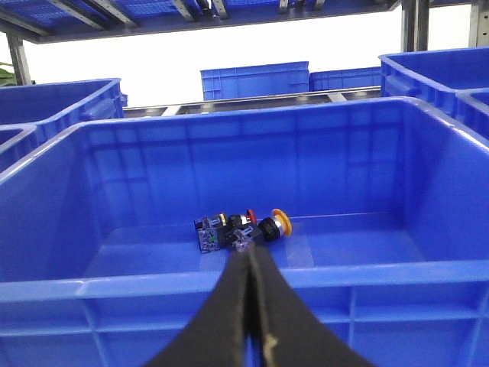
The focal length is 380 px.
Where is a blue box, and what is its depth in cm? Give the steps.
Location: (287, 78)
Opposite edges: (203, 85), (308, 76)
Apparent size = √((308 − 203)² + (85 − 76)²) = 105 px
True size ≈ 42.6 cm
Distance from the camera = focal length × true size / apparent size = 380 × 42.6 / 105 = 154.2 cm
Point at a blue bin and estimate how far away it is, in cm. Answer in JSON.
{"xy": [379, 180], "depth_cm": 50.7}
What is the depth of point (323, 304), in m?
0.197
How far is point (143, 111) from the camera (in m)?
1.175
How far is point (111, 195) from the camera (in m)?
0.524
